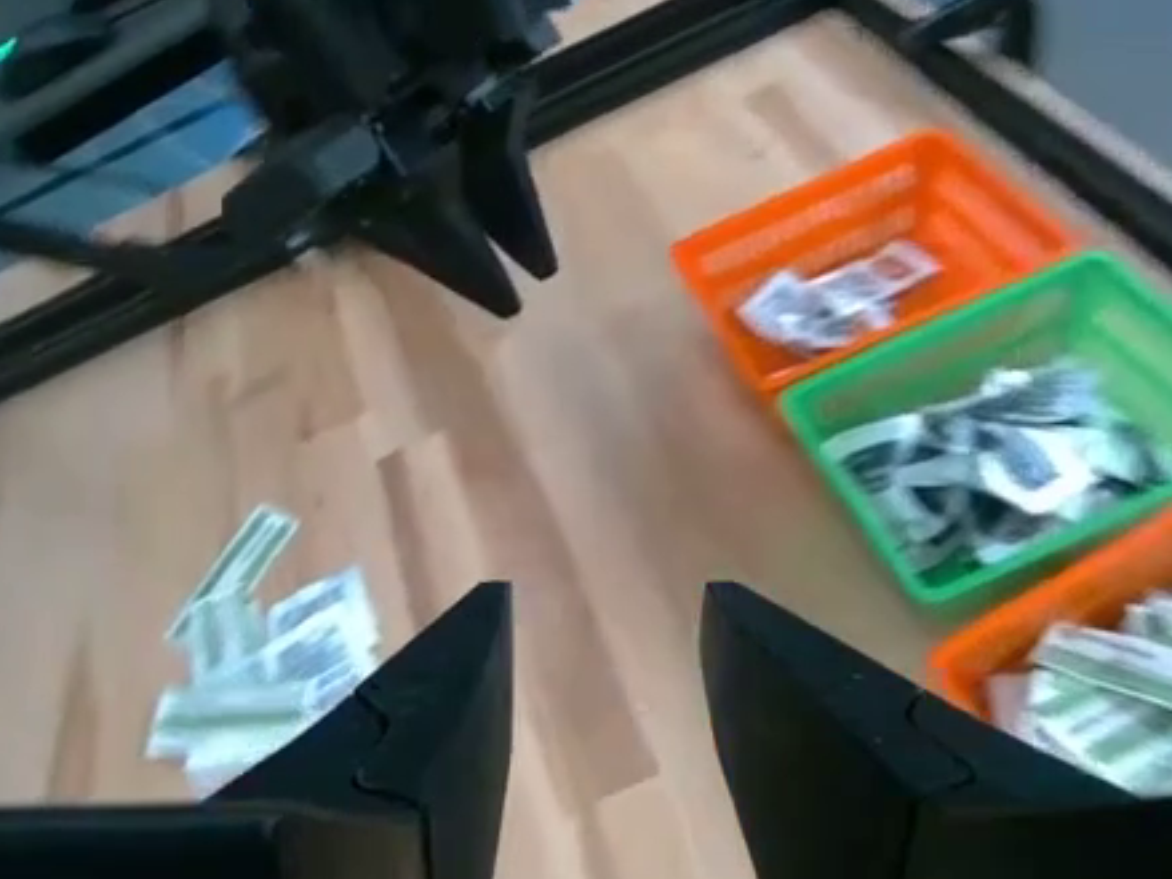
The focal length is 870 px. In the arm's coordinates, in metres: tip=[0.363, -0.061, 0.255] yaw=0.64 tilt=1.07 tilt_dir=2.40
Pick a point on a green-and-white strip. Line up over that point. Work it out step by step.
Green-and-white strip: at (230, 562)
Going straight down, the gripper lands: below the picture
Gap right in the picture ≈ -0.282 m
Gap up in the picture ≈ 0.212 m
Picture right, in the arm's axes = (cos(yaw), sin(yaw)) = (cos(0.64), sin(0.64)) = (0.802, 0.597)
Picture up, in the arm's axes = (-sin(yaw), cos(yaw)) = (-0.597, 0.802)
Move = gap right × picture right + gap up × picture up = -0.282 × (0.802, 0.597) + 0.212 × (-0.597, 0.802) = (-0.353, 0.002) m
Target = tip + move = (0.363, -0.061) + (-0.353, 0.002) = (0.010, -0.059) m
Length of the move = √((-0.353)² + 0.002²) = 0.353 m
Lined up before the move (within 0.02 m)? 0.353 ≥ 0.02, so no
